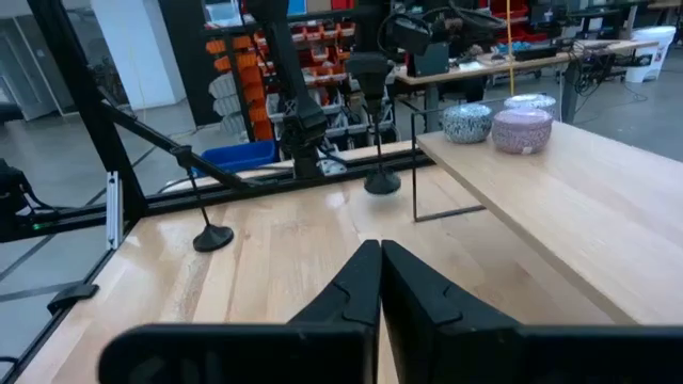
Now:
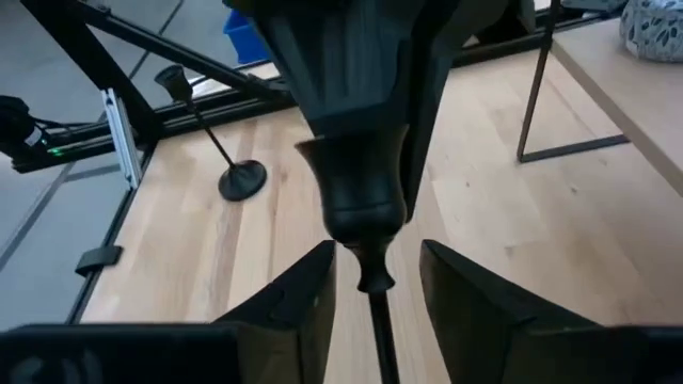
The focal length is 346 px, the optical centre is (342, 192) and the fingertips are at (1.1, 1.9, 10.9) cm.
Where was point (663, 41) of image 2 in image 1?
[456, 131]
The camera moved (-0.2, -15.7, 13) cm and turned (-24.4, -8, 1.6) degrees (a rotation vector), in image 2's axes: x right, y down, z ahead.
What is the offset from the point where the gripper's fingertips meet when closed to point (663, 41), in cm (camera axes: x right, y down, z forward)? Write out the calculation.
Match in image 1: (456, 131)
Lens distortion: small
With the camera's turn undone = (456, 131) rotated by (24.4, 8, -1.6) degrees = (539, -62)
Shift in x = 539 - 663 = -124 px
Pixels from centre = 539 - 342 = 197 px
Depth = (focal length × move right - pixels from centre × move ahead) / shift = (346 × (-0.2) - 197 × 13) / (-124) = (-69.2 - 2561) / (-124) = -2630.2 / (-124) = 21.2 cm
Right of the camera ≈ 19.9 cm
Down from the camera ≈ -9.4 cm
Offset = (right, down, depth) - fingertips = (19.9, -9.4, 21.2) - (1.1, 1.9, 10.9) = (18.8, -11.3, 10.3) cm
Between the fingers? no
